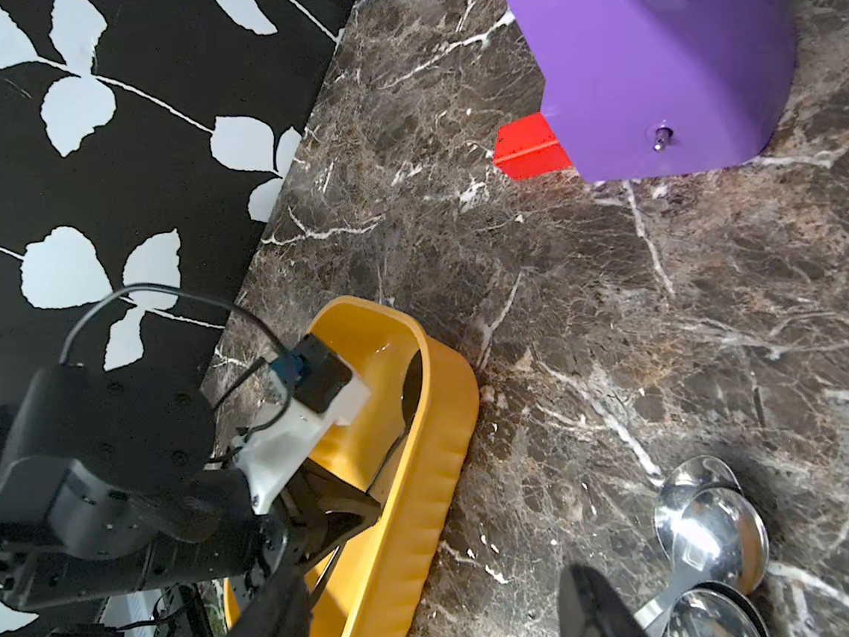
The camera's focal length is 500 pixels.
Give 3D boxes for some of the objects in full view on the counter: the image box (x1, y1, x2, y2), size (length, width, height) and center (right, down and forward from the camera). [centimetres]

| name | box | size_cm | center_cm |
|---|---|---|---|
| metal ladle | [654, 455, 742, 556] | [4.4, 1.9, 1.8] | [12.0, 7.6, 23.1] |

